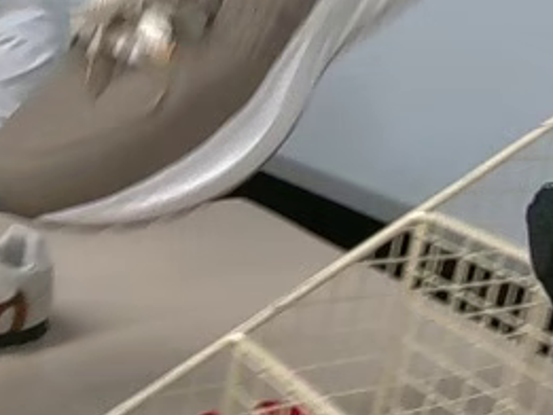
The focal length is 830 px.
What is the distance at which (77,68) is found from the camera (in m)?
0.290

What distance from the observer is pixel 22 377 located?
49.4 cm

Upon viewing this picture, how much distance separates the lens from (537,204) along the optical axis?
0.106 m

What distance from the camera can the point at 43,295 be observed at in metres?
0.513

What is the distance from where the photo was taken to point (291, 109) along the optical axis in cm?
27.1

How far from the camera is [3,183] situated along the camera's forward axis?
28.1 cm
